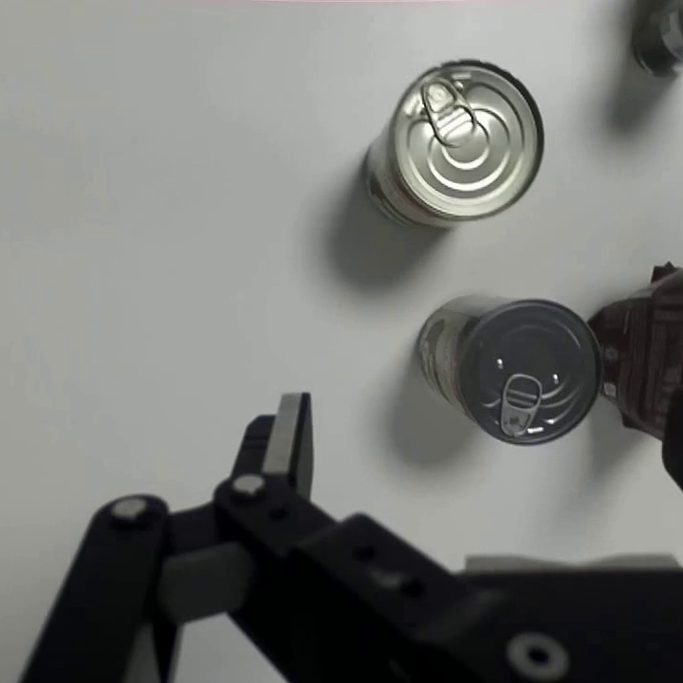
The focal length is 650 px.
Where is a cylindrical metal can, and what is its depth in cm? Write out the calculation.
Position in the image: (455, 150)
Edges: (394, 111), (524, 192)
Apparent size = sqrt((524 - 394)**2 + (192 - 111)**2) = 153 px
Physical size ~ 7.3 cm
Depth = focal length * physical size / apparent size = 650 * 7.3 / 153 = 31.0 cm
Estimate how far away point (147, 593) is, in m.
0.088
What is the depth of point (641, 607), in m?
0.083
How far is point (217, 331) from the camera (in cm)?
40.5
